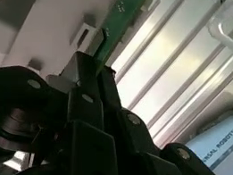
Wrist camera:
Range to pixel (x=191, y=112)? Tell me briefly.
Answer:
Along the camera's viewing axis, pixel (x=191, y=112) is 49.6 centimeters out.
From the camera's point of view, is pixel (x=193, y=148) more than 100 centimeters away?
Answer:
No
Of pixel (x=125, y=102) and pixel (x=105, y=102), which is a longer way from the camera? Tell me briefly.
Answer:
Comparing pixel (x=125, y=102) with pixel (x=105, y=102), the object at greater depth is pixel (x=125, y=102).
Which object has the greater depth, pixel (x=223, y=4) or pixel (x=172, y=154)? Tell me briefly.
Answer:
Of the pair pixel (x=223, y=4) and pixel (x=172, y=154), the one farther out is pixel (x=223, y=4).
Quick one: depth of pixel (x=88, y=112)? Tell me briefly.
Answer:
The z-distance from the camera to pixel (x=88, y=112) is 11.6 centimeters.
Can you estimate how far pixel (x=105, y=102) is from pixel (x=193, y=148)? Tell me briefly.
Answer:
A string stretched from pixel (x=193, y=148) to pixel (x=105, y=102) would measure 35.8 centimeters.
